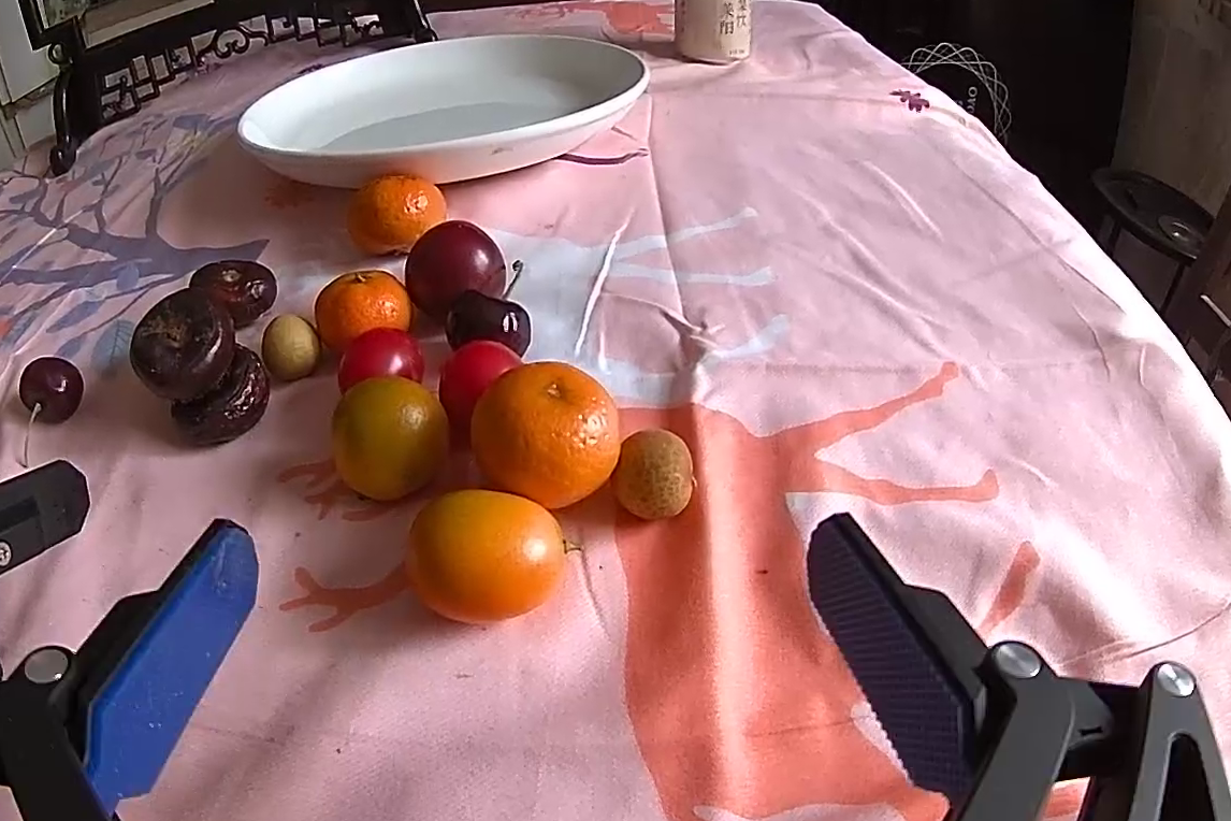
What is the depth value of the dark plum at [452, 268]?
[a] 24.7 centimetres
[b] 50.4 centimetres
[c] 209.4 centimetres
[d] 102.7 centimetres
[a]
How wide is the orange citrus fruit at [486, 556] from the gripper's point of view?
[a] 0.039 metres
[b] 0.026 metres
[a]
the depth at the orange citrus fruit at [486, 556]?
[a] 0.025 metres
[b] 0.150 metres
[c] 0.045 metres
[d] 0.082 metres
[b]
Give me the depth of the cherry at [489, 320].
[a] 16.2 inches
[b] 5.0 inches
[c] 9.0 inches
[c]
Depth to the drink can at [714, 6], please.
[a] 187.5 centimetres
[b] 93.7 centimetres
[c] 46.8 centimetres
[c]
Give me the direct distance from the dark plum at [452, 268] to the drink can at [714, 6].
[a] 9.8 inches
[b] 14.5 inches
[b]
